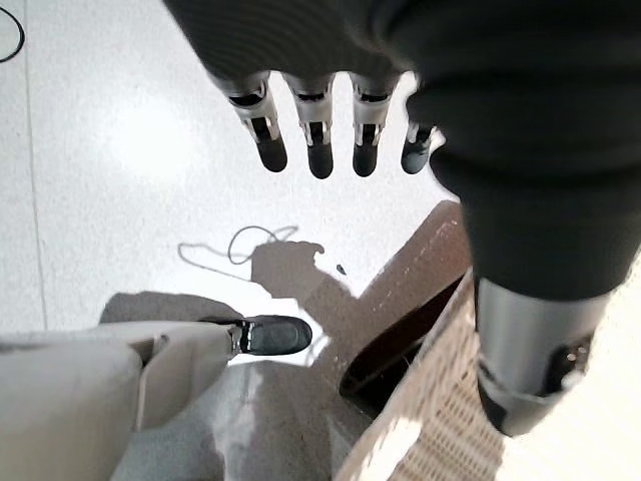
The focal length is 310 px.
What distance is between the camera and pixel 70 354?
0.624 ft

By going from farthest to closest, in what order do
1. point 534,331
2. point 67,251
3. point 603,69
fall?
point 67,251 → point 534,331 → point 603,69

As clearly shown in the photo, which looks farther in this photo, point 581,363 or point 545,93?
point 581,363

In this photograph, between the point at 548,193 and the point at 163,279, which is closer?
the point at 548,193

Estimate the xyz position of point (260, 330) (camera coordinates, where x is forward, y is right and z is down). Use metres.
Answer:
(0.547, -0.116, 0.125)

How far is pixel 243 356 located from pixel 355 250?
0.28 m

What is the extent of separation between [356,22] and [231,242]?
21.25 inches

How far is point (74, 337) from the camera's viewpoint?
218 mm

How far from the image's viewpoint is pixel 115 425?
7.77 inches

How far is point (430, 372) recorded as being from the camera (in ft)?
0.49

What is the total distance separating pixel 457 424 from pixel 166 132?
621 millimetres

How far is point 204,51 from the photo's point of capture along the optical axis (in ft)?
0.26

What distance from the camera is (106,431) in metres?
0.19

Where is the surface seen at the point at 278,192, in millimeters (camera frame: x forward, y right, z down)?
(591, -92, -124)

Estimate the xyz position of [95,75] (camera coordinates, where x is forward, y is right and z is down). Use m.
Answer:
(0.551, -0.407, -0.322)

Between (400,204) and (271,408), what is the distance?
451 millimetres

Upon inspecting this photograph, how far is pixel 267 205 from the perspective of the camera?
0.59 meters

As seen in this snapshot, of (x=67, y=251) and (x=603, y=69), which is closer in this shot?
(x=603, y=69)

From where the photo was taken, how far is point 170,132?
566 millimetres

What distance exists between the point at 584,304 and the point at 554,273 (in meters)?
0.01

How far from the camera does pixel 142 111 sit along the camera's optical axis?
560 millimetres

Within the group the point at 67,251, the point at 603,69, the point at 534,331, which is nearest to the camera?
the point at 603,69
